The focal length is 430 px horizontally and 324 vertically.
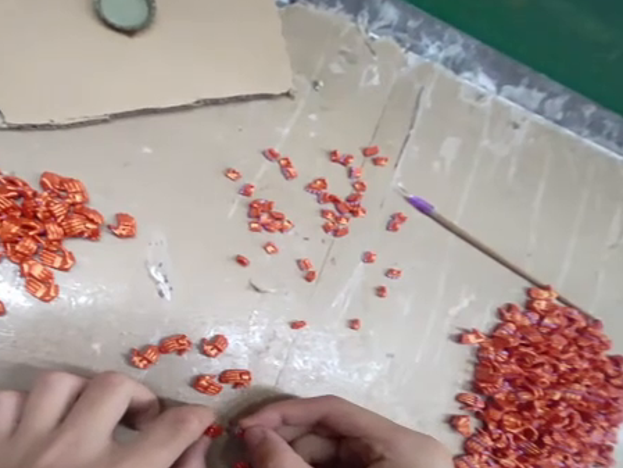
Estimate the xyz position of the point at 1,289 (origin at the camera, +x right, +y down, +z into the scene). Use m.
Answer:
(-0.147, 0.030, 0.181)

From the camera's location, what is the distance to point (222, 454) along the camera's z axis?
0.213 meters

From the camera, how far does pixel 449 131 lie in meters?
0.359

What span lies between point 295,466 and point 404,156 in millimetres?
256

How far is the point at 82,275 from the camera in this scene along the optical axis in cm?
20.4

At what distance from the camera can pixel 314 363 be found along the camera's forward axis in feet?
0.855

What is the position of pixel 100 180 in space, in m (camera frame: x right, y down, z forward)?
(-0.108, -0.040, 0.226)

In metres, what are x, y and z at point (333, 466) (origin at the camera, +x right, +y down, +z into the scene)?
(0.018, 0.164, 0.220)

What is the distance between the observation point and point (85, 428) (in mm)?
143

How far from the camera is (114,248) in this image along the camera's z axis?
0.218 m

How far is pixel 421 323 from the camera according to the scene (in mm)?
313

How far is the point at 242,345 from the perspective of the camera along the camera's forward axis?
0.238 meters

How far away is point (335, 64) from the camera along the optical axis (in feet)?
1.061
